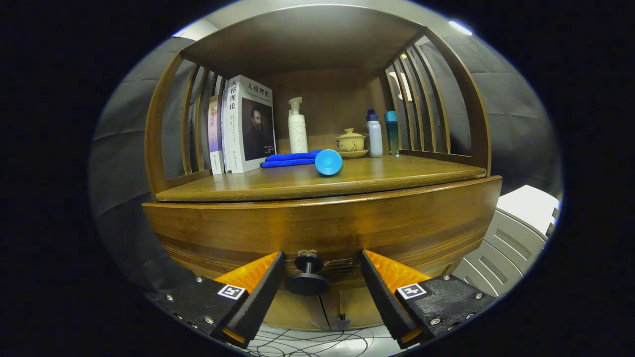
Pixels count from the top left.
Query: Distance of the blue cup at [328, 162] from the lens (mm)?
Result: 184 mm
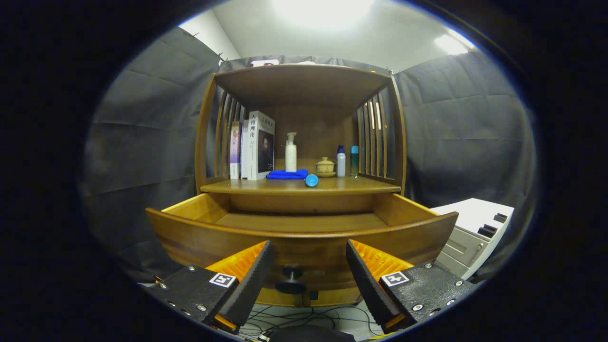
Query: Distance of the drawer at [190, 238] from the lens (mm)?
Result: 154 mm
